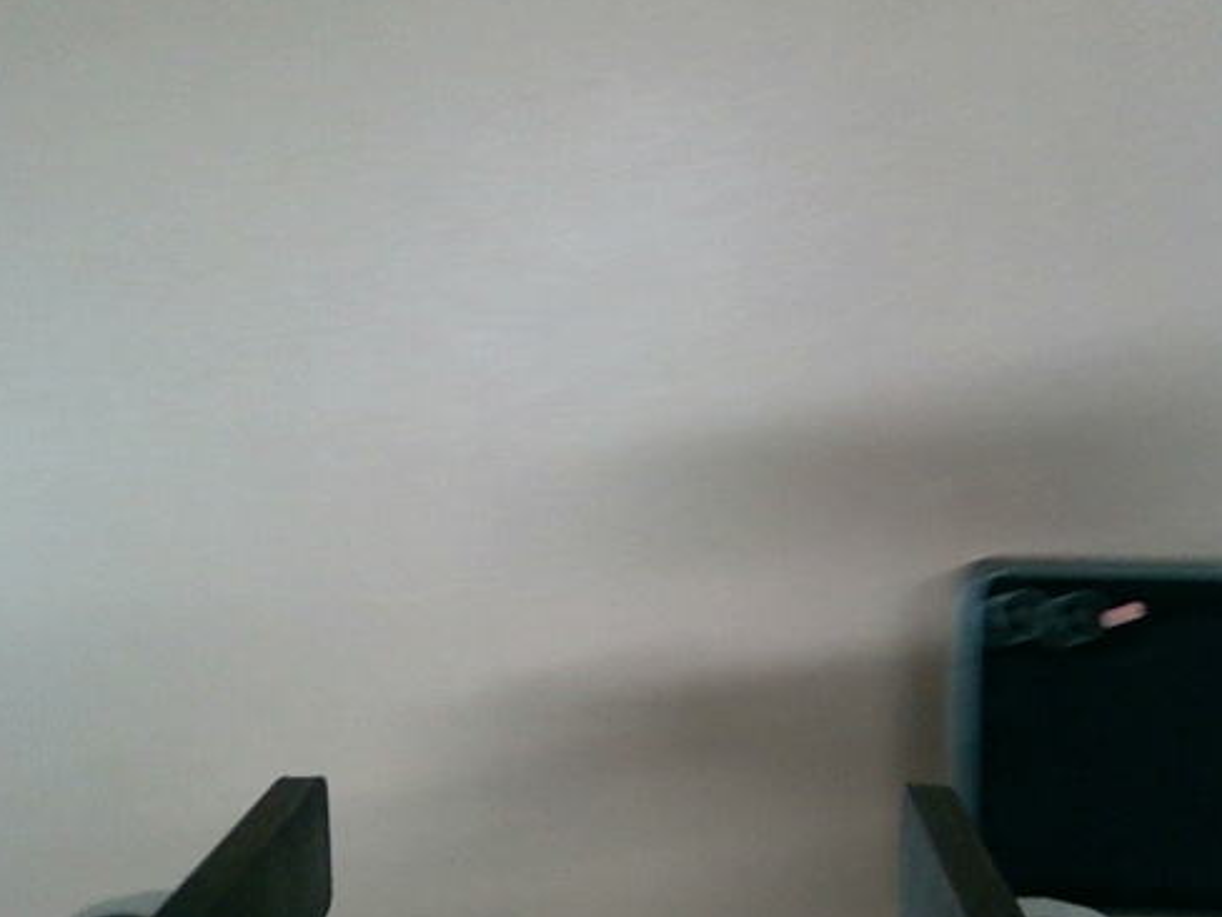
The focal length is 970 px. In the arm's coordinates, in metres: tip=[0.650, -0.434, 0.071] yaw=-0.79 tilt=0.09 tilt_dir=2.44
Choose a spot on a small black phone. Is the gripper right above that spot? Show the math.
Small black phone: at (1113, 695)
Where the gripper would land: (668, 651)
Error right in the picture ~ 0.100 m
Error up in the picture ~ -0.001 m
Picture right, in the arm's axes = (cos(yaw), sin(yaw)) = (cos(-0.79), sin(-0.79)) = (0.704, -0.710)
Picture up, in the arm's axes = (-sin(yaw), cos(yaw)) = (0.710, 0.704)
Move = error right * picture right + error up * picture up = 0.100 * (0.704, -0.710) + (-0.001) * (0.710, 0.704) = (0.070, -0.072) m
Goal = tip + move = (0.650, -0.434) + (0.070, -0.072) = (0.720, -0.506) m
Distance to move = sqrt(0.070**2 + (-0.072)**2) = 0.100 m
Lined up (within 0.02 m)? 0.100 >= 0.02, so no
